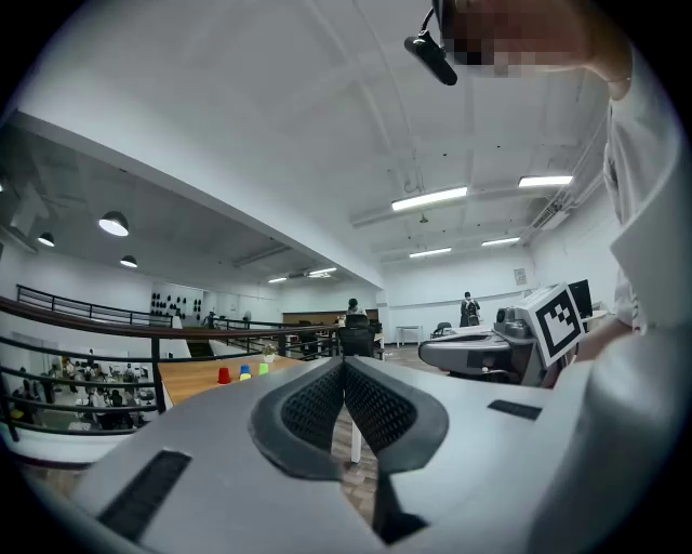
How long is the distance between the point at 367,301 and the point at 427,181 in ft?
13.845

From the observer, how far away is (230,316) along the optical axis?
4782 millimetres

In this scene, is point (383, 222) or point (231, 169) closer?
point (231, 169)

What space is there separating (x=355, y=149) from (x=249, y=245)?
13.079 ft

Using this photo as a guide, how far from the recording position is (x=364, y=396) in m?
0.080

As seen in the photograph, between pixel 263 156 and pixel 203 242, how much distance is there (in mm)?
4017

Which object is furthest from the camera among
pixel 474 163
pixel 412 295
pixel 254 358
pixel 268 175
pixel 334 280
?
pixel 334 280

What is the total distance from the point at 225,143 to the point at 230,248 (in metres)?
4.101

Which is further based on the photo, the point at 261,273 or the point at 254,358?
the point at 261,273

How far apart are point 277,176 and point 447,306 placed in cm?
592.4

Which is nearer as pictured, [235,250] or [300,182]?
[300,182]

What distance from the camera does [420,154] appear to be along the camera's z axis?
2071mm

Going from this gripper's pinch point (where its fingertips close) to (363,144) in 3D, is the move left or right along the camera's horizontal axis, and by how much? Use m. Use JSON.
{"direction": "right", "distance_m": 0.306}

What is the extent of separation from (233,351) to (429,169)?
6.237 metres

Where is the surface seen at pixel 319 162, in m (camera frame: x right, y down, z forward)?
(-0.381, -1.887, 2.330)

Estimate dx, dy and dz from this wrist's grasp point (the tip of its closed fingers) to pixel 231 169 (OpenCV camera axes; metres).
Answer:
(-1.134, -1.162, 1.177)

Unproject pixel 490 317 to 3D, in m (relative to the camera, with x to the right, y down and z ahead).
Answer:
(4.875, 1.301, 4.246)

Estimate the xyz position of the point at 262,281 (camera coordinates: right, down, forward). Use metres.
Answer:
(-3.061, 0.136, 5.835)

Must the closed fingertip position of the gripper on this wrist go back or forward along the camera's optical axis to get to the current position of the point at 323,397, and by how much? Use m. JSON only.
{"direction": "back", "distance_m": 0.030}

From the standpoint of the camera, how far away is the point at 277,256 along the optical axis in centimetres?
527.3

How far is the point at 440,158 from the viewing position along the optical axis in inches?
82.31

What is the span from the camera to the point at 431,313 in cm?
516.4

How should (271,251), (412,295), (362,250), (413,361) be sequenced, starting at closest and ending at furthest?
1. (413,361)
2. (362,250)
3. (271,251)
4. (412,295)

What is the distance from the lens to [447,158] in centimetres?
206.5

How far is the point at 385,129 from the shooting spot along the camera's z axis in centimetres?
174.8

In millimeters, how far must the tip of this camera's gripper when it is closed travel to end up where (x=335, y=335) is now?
2833

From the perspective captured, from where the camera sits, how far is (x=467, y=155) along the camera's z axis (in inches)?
75.73
